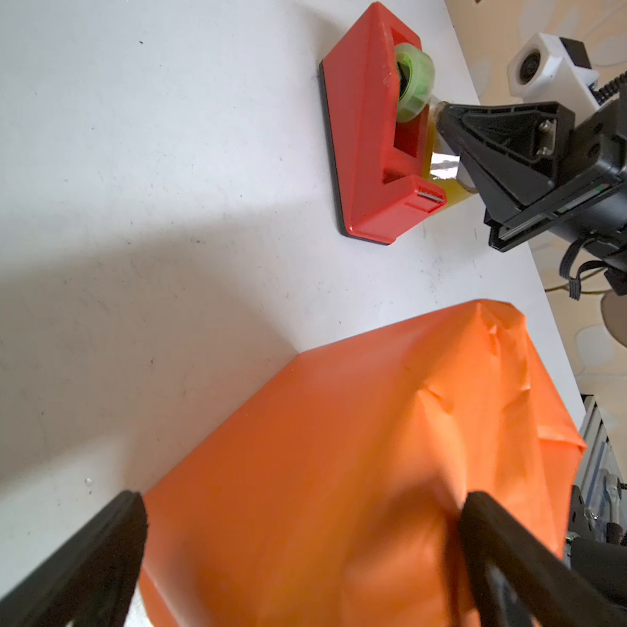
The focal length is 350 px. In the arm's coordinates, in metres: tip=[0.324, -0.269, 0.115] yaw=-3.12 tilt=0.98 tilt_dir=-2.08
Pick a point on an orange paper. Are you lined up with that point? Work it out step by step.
Orange paper: pixel (346, 461)
Where the gripper would land if lowered straight down: (301, 515)
Error right in the image ≈ 0.011 m
Error up in the image ≈ 0.013 m
Image right, in the arm's axes = (cos(yaw), sin(yaw)) = (cos(-3.12), sin(-3.12)) = (-1.000, -0.022)
Image up, in the arm's axes = (-sin(yaw), cos(yaw)) = (0.022, -1.000)
Move = error right * image right + error up * image up = 0.011 * (-1.000, -0.022) + 0.013 * (0.022, -1.000) = (-0.011, -0.013) m
Goal = tip + move = (0.324, -0.269) + (-0.011, -0.013) = (0.313, -0.282) m
Length of the move = sqrt((-0.011)^2 + (-0.013)^2) = 0.017 m
Lined up (within 0.02 m)? 0.017 < 0.02, so yes
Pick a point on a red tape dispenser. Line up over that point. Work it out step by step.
Red tape dispenser: pixel (368, 141)
Where the gripper would land if lowered straight down: (301, 515)
Error right in the image ≈ 0.103 m
Error up in the image ≈ 0.216 m
Image right, in the arm's axes = (cos(yaw), sin(yaw)) = (cos(-3.12), sin(-3.12)) = (-1.000, -0.022)
Image up, in the arm's axes = (-sin(yaw), cos(yaw)) = (0.022, -1.000)
Move = error right * image right + error up * image up = 0.103 * (-1.000, -0.022) + 0.216 * (0.022, -1.000) = (-0.098, -0.218) m
Goal = tip + move = (0.324, -0.269) + (-0.098, -0.218) = (0.226, -0.487) m
Length of the move = sqrt((-0.098)^2 + (-0.218)^2) = 0.239 m
Lined up to begin with (within 0.02 m)? 0.239 >= 0.02, so no
